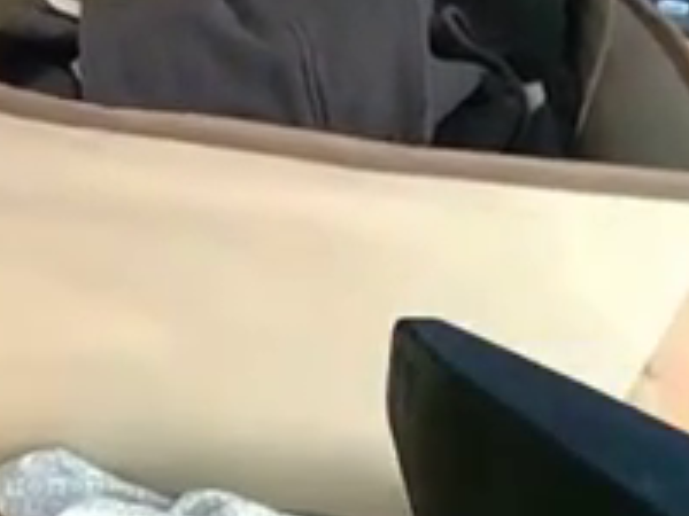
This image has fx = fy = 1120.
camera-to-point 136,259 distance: 0.39 m.
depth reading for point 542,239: 0.38 m.
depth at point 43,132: 0.35 m.
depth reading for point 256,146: 0.35 m.
